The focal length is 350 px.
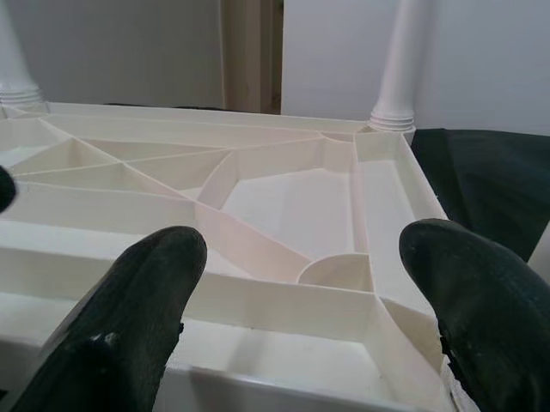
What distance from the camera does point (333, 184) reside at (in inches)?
13.14

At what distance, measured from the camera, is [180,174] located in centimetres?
31.0

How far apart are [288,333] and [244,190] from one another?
0.164m

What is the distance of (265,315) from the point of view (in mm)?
161

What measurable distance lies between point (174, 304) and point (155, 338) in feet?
0.035

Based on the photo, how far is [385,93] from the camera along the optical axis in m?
0.402

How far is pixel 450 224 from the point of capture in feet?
0.280

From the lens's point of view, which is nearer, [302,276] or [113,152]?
[302,276]

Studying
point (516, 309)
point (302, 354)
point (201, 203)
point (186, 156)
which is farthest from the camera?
point (186, 156)

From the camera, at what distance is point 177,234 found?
8.8cm

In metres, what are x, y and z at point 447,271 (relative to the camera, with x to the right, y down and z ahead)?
(0.039, 0.016, 0.079)

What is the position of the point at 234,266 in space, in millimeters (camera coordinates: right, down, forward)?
(-25, 39, 210)

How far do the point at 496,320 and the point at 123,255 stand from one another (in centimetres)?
7.6

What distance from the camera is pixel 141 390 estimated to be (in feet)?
0.211

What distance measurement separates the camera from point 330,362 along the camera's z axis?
15.0 cm

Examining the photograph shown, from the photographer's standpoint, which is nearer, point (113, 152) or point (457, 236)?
point (457, 236)

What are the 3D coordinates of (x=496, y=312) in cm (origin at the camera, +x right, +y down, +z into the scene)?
(4.1, 2.1, 6.4)

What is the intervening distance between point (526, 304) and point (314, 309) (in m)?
0.104

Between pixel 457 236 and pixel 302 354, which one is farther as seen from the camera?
pixel 302 354

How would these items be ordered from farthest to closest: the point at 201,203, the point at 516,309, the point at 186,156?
the point at 186,156
the point at 201,203
the point at 516,309

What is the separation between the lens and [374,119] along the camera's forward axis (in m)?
0.406

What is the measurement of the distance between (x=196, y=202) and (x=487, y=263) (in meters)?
0.187

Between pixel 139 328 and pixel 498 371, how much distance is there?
0.066m
